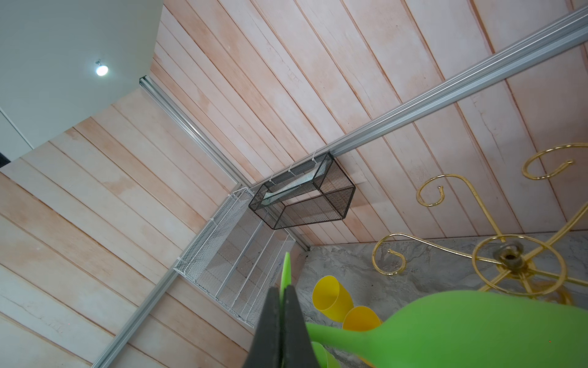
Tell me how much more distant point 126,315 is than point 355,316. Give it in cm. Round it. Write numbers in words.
Sixteen centimetres.
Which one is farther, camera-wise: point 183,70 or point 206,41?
Point 183,70.
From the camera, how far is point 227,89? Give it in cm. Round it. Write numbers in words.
Sixty-four centimetres.
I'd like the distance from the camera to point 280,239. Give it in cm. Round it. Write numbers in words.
Eighty-two centimetres.
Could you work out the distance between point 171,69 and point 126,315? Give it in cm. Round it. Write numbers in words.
Seventy-three centimetres.
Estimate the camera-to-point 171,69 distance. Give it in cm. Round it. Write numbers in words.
Seventy centimetres.
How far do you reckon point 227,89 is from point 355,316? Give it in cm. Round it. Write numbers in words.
Sixty-six centimetres.
